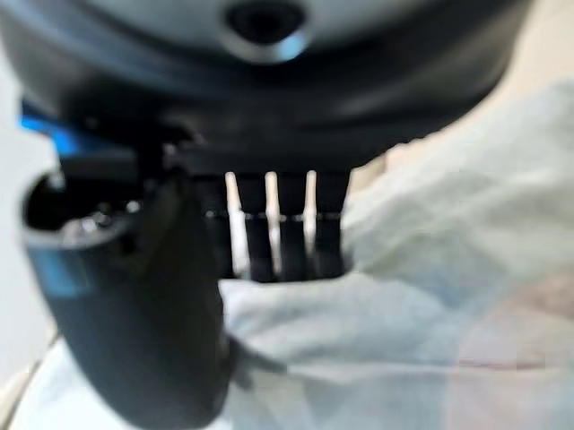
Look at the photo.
Operator: Could you work out the distance between the spot at (266, 144) and the spot at (554, 203), in centimetres?
Robot: 13.9 cm
Operator: Estimate how far from the lens the spot at (266, 144) is. Answer in centimetres.
Robot: 6.4 cm
Operator: I want to know how far the spot at (554, 203) is from the camera. Answer in centimetres.
Robot: 12.1 cm
Operator: Is the spot at (190, 293) in excess of 10 cm from the lens? Yes or no?
Robot: no
Operator: Could you estimate how far the spot at (409, 383) is from the camera, in centimetres?
Robot: 8.7 cm
